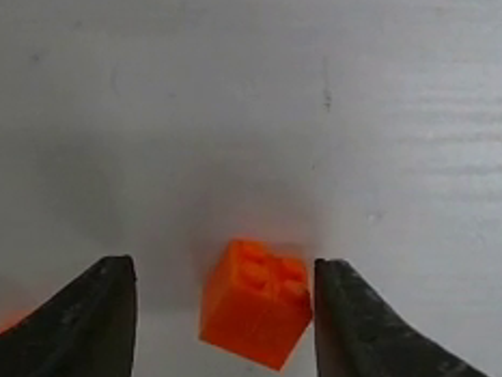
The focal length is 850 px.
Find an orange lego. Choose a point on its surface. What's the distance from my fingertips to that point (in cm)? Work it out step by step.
Where the fingertips would meet: at (218, 276), depth: about 14.9 cm
Orange lego: at (257, 302), depth: about 14.4 cm
Forward = object depth - fingertip depth = 14.4 - 14.9 = -0.5 cm
Right of the fingertips: about 0.7 cm
Down from the fingertips: about 0.4 cm
Distance = sqrt(forward^2 + right^2 + down^2) = sqrt((-0.5)^2 + 0.7^2 + 0.4^2) = 0.9 cm
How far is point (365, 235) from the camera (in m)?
0.154
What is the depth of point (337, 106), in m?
0.143
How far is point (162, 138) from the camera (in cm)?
14.5
